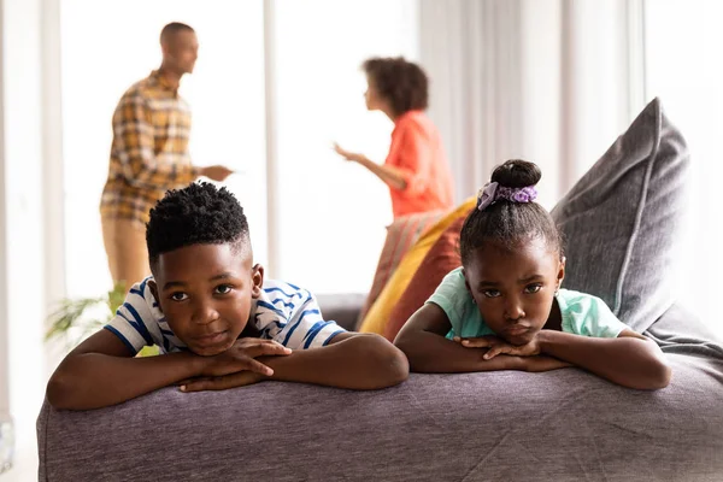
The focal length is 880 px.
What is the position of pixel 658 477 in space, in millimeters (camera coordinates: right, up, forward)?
(456, -364, 1358)

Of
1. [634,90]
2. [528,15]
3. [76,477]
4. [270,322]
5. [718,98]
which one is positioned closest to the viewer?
[76,477]

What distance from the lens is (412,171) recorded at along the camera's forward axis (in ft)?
12.5

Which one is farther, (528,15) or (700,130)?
(528,15)

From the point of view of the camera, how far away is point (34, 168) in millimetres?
4285

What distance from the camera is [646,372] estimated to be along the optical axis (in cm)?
137

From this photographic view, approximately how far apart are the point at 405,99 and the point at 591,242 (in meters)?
2.22

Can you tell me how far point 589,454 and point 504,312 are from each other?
27cm

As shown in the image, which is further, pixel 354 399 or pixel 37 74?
pixel 37 74

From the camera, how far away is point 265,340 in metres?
1.41

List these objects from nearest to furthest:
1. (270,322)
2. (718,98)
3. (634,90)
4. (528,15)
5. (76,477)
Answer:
(76,477)
(270,322)
(718,98)
(634,90)
(528,15)

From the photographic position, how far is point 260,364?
1360mm

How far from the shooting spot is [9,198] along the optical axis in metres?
4.07

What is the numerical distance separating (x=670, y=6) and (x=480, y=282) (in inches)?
76.1

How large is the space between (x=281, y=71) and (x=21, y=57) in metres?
1.24

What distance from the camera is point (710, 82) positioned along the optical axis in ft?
9.18

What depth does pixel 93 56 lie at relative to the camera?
4.49 metres

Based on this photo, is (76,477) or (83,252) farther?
(83,252)

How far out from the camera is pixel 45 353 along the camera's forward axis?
14.2 feet

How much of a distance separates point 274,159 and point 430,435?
3.27 m

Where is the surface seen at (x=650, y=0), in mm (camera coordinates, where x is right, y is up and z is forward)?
(1025, 854, 3141)

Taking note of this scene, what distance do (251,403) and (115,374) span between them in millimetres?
208

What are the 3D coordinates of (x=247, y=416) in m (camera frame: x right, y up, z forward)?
(-0.16, -0.25, 1.28)
